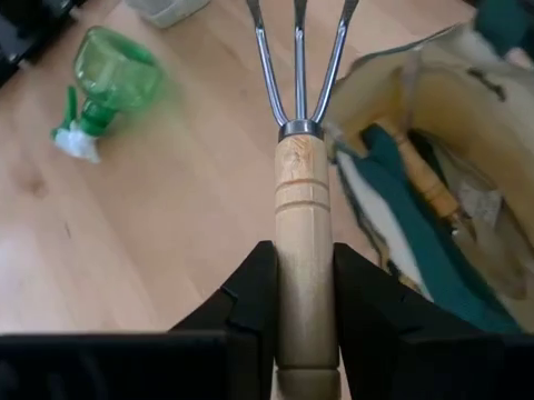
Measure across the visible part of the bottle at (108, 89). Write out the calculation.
Physical size ~ 15.5 cm
Edges: (77, 156), (132, 40)
Size in pixels = sqrt((132 - 77)**2 + (156 - 40)**2) = 128 px
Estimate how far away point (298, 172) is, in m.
0.10
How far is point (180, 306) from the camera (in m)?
0.36
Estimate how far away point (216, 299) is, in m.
0.07
